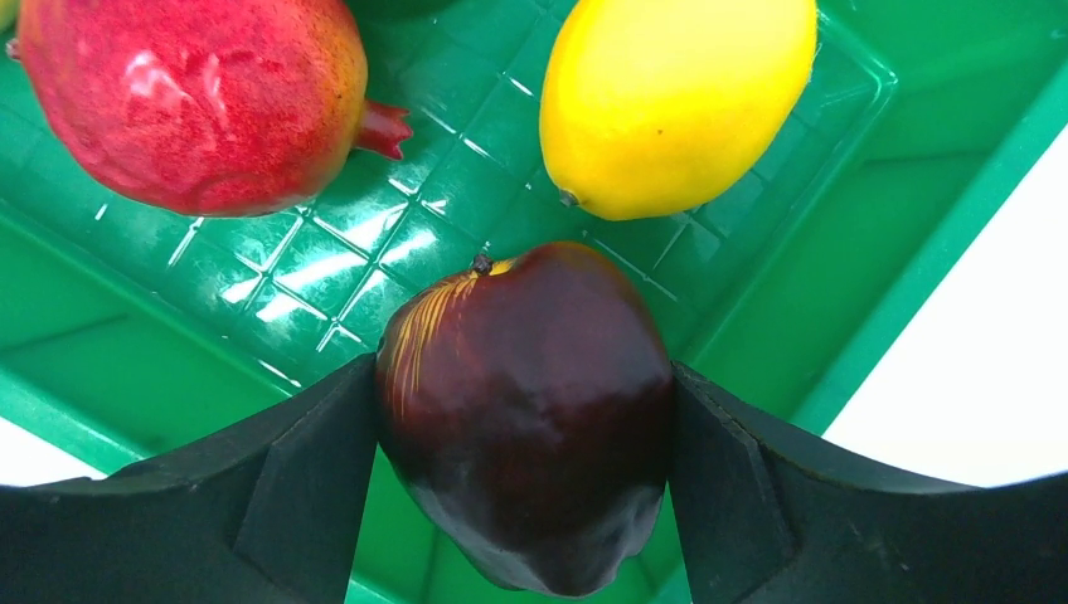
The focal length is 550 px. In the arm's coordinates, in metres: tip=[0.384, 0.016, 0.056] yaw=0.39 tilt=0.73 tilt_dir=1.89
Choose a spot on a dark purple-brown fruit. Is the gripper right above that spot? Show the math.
Dark purple-brown fruit: at (529, 403)
Going straight down, the gripper lands at: (518, 368)
Error right in the image ≈ 0.000 m
Error up in the image ≈ 0.004 m
Image right, in the arm's axes = (cos(yaw), sin(yaw)) = (cos(0.39), sin(0.39)) = (0.925, 0.380)
Image up, in the arm's axes = (-sin(yaw), cos(yaw)) = (-0.380, 0.925)
Move = error right · image right + error up · image up = 0.000 · (0.925, 0.380) + 0.004 · (-0.380, 0.925) = (-0.002, 0.004) m
New position = tip + move = (0.384, 0.016) + (-0.002, 0.004) = (0.382, 0.020) m
Distance to move = √((-0.002)² + 0.004²) = 0.004 m
Lined up (within 0.02 m)? 0.004 < 0.02, so yes
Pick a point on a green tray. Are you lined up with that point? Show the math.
Green tray: at (882, 227)
Going straight down, the gripper lands at: (518, 368)
Error right in the image ≈ 0.108 m
Error up in the image ≈ 0.038 m
Image right, in the arm's axes = (cos(yaw), sin(yaw)) = (cos(0.39), sin(0.39)) = (0.925, 0.380)
Image up, in the arm's axes = (-sin(yaw), cos(yaw)) = (-0.380, 0.925)
Move = error right · image right + error up · image up = 0.108 · (0.925, 0.380) + 0.038 · (-0.380, 0.925) = (0.085, 0.076) m
New position = tip + move = (0.384, 0.016) + (0.085, 0.076) = (0.469, 0.092) m
Distance to move = √(0.085² + 0.076²) = 0.114 m
Lined up (within 0.02 m)? 0.114 ≥ 0.02, so no
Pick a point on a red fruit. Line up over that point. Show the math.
Red fruit: at (189, 101)
Going straight down, the gripper lands at: (518, 368)
Error right in the image ≈ -0.071 m
Error up in the image ≈ 0.065 m
Image right, in the arm's axes = (cos(yaw), sin(yaw)) = (cos(0.39), sin(0.39)) = (0.925, 0.380)
Image up, in the arm's axes = (-sin(yaw), cos(yaw)) = (-0.380, 0.925)
Move = error right · image right + error up · image up = -0.071 · (0.925, 0.380) + 0.065 · (-0.380, 0.925) = (-0.090, 0.033) m
New position = tip + move = (0.384, 0.016) + (-0.090, 0.033) = (0.294, 0.049) m
Distance to move = √((-0.090)² + 0.033²) = 0.096 m
Lined up before the move (within 0.02 m)? 0.096 ≥ 0.02, so no
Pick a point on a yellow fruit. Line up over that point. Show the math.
Yellow fruit: at (674, 95)
Going straight down, the gripper lands at: (518, 368)
Error right in the image ≈ 0.036 m
Error up in the image ≈ 0.069 m
Image right, in the arm's axes = (cos(yaw), sin(yaw)) = (cos(0.39), sin(0.39)) = (0.925, 0.380)
Image up, in the arm's axes = (-sin(yaw), cos(yaw)) = (-0.380, 0.925)
Move = error right · image right + error up · image up = 0.036 · (0.925, 0.380) + 0.069 · (-0.380, 0.925) = (0.007, 0.078) m
New position = tip + move = (0.384, 0.016) + (0.007, 0.078) = (0.391, 0.094) m
Distance to move = √(0.007² + 0.078²) = 0.078 m
Lined up before the move (within 0.02 m)? 0.078 ≥ 0.02, so no
